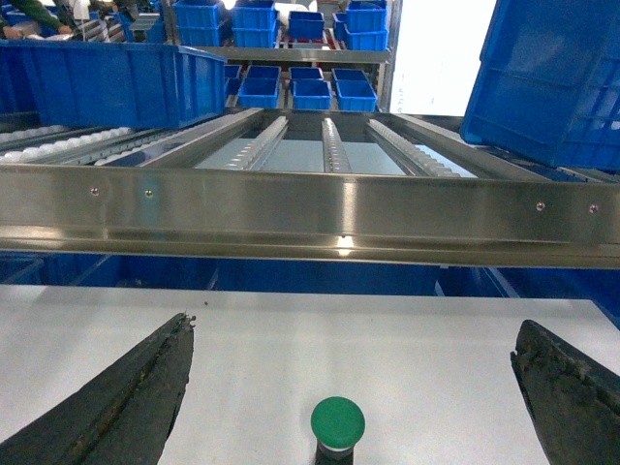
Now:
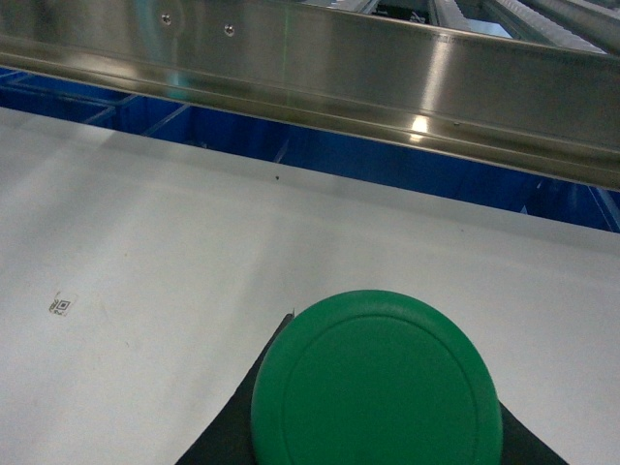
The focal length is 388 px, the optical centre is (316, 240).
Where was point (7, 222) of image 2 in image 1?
out of view
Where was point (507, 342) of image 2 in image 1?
[427, 409]
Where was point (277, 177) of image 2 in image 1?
[206, 303]
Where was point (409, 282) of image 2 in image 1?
[337, 374]
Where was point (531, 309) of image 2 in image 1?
[442, 375]
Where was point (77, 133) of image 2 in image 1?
[8, 294]
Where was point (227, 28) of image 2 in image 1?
[147, 192]
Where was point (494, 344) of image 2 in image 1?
[417, 413]
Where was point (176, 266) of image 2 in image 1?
hidden
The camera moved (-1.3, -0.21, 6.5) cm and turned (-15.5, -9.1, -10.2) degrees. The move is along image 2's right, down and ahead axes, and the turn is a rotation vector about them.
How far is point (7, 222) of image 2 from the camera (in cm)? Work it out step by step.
Same point in image 1: out of view, so can't triangulate
Estimated depth ≈ 36.4 cm
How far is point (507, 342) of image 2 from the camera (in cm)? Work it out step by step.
Same point in image 1: (427, 409)
Lens distortion: small
Without the rotation = (427, 409) rotated by (15.5, 9.1, 10.2) degrees = (462, 322)
Shift in x = 462 − 507 = -45 px
Pixels from centre = 462 − 316 = 146 px
Depth = (focal length × move right − pixels from centre × move ahead) ÷ shift = (388 × (-1.3) − 146 × 6.5) ÷ (-45) = (-504.4 − 949) ÷ (-45) = -1453.4 ÷ (-45) = 32.3 cm
